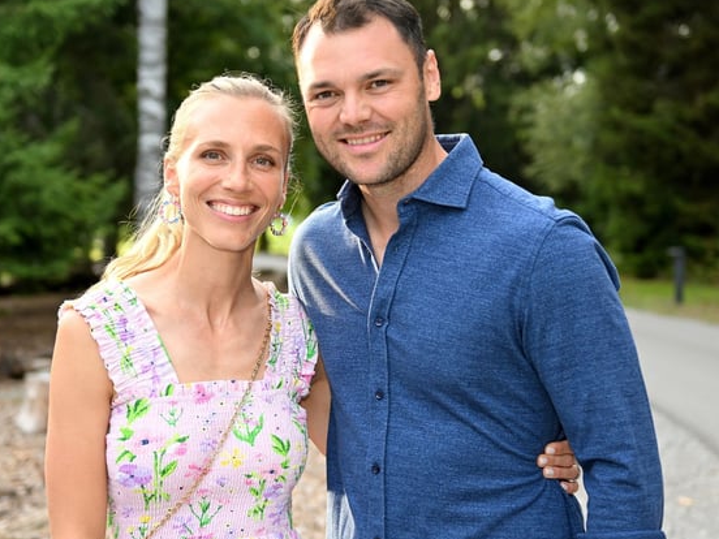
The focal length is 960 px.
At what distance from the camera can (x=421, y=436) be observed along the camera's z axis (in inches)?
87.2

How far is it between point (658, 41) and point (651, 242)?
4.83 m

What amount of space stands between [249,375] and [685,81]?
22.5 m

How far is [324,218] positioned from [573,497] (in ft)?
3.25

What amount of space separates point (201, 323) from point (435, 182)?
0.69m

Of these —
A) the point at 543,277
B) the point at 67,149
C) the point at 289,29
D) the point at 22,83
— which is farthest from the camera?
the point at 289,29

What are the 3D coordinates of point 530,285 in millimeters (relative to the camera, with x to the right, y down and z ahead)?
(365, 35, 2080)

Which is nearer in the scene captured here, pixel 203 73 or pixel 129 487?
pixel 129 487

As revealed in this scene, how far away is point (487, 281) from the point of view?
84.4 inches

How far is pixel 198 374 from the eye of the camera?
2.34 metres

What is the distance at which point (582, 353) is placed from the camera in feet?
6.67

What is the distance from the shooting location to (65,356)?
2.20m

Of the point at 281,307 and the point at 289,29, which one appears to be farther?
the point at 289,29

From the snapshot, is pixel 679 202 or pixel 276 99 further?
pixel 679 202

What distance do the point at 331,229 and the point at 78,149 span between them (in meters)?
12.9

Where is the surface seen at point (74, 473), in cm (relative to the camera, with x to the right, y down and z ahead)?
(-65, 47, 217)

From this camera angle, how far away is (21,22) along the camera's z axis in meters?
10.5

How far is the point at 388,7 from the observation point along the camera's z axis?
2.38 m

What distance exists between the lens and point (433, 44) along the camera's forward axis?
34.9 metres

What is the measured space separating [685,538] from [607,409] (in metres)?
3.55

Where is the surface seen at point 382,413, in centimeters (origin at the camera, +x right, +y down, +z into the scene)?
(5, 34, 226)

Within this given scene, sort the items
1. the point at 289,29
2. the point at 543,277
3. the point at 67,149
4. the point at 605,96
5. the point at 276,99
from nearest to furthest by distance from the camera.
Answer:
the point at 543,277, the point at 276,99, the point at 67,149, the point at 289,29, the point at 605,96

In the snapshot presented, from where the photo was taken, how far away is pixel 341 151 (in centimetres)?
239
